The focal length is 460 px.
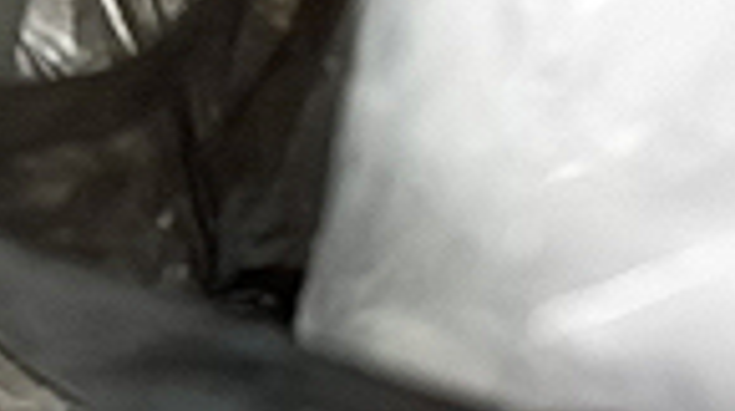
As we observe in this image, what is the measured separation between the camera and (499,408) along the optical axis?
0.136 metres

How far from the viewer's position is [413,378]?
149mm

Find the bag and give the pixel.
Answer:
[93,190]

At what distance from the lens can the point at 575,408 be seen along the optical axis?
0.418 ft

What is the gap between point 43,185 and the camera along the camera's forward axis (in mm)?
99

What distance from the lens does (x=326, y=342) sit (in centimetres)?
16.5

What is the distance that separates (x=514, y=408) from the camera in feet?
0.441
